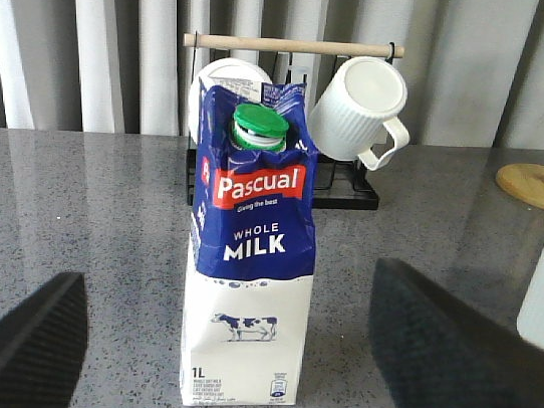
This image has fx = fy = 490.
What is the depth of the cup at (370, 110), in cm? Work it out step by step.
True span ≈ 11.6 cm
Edge pixels: (337, 160), (396, 71)
Apparent span = sqrt((396 - 337)^2 + (160 - 71)^2) = 107 px
Distance = focal length * true span / apparent span = 490 * 11.6 / 107 = 53.1 cm
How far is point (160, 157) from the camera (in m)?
0.67
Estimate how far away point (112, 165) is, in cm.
63.2
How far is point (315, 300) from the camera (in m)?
0.42
